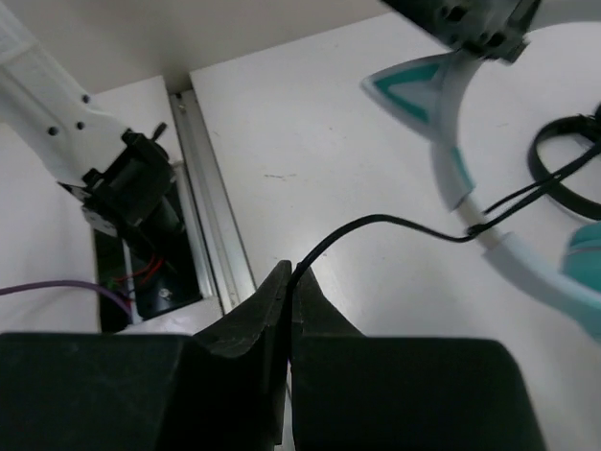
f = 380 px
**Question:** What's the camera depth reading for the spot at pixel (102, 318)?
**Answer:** 0.407 metres.

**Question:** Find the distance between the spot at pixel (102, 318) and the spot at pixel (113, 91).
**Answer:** 0.368 metres.

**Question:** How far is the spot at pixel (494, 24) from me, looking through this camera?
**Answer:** 0.132 metres.

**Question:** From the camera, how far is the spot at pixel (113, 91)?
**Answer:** 0.590 metres.

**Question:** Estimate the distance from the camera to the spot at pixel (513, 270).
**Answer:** 0.169 metres.

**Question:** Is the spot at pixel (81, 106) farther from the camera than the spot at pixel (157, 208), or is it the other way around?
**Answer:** The spot at pixel (157, 208).

